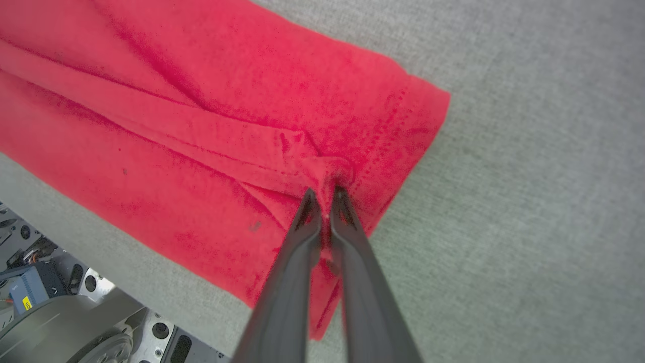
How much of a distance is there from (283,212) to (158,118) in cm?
7.5

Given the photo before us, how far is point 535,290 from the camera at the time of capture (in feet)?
0.336

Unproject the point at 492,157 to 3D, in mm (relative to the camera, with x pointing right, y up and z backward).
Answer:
(71, 9, -100)

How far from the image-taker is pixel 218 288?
0.129m

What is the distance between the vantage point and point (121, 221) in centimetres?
13.3

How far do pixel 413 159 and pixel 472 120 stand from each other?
0.093 ft

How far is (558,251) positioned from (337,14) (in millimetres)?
137

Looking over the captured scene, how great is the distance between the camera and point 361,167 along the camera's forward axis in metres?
0.104

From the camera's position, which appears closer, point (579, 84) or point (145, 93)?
point (579, 84)

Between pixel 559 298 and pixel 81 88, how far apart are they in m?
0.244

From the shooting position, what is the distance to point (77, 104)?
0.127m

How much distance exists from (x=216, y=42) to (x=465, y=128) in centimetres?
11.5

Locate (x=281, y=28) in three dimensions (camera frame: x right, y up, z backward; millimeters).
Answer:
(-17, 65, -105)

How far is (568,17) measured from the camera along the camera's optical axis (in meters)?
0.093

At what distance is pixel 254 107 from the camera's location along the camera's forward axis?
11.2 centimetres

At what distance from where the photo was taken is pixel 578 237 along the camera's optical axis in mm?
98

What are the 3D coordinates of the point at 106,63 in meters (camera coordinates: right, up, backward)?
(-0.107, 0.058, -0.119)

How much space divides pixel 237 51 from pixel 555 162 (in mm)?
143

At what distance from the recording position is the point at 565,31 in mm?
94

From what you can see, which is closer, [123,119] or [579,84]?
[579,84]
